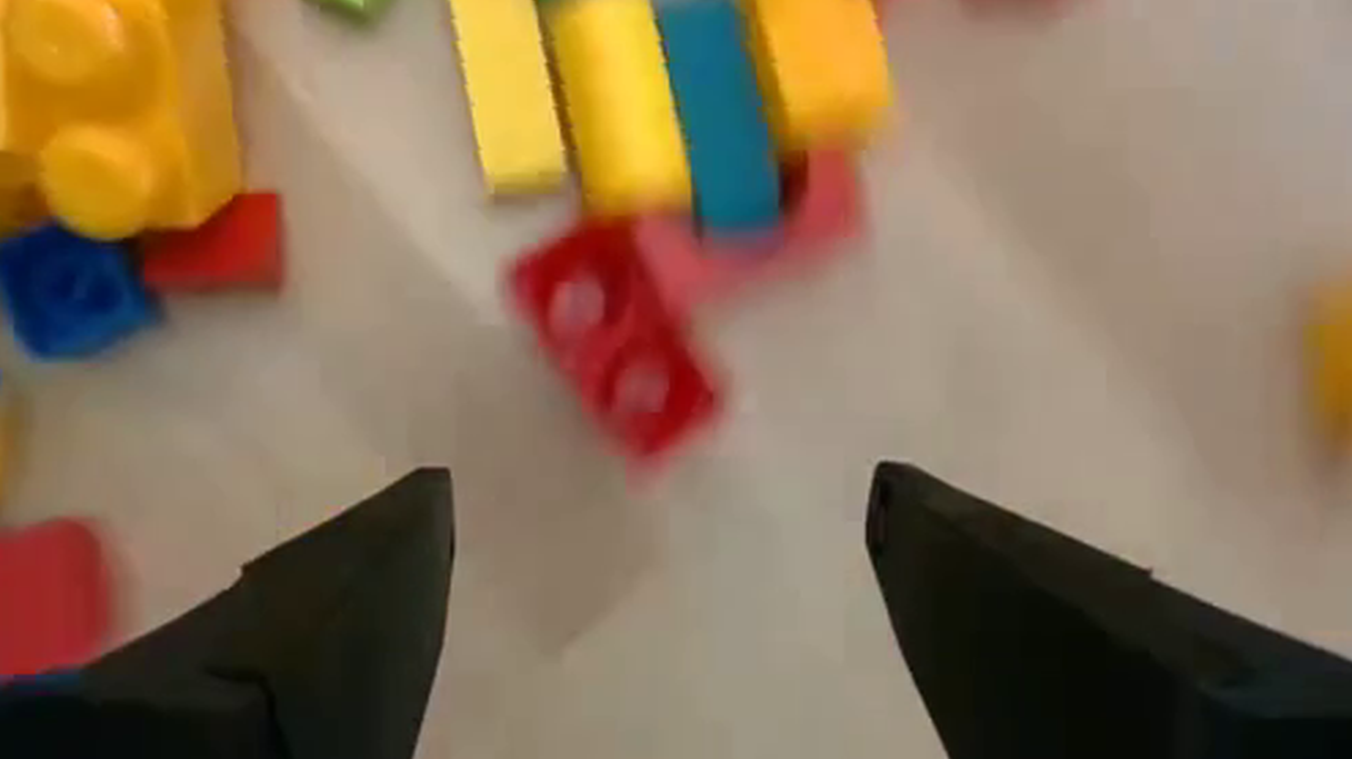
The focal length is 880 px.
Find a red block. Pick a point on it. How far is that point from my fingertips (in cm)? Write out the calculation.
Where the fingertips would meet: pixel (669, 490), depth ≈ 10.9 cm
Red block: pixel (610, 350), depth ≈ 23.5 cm
Ahead = object depth − fingertip depth = 23.5 − 10.9 = 12.6 cm
Right of the fingertips ≈ -0.3 cm
Down from the fingertips ≈ -1.6 cm
Distance = √(ahead² + right² + down²) = √(12.6² + (-0.3)² + (-1.6)²) = 12.7 cm
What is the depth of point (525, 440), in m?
0.262
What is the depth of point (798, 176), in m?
0.251
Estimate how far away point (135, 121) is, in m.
0.210
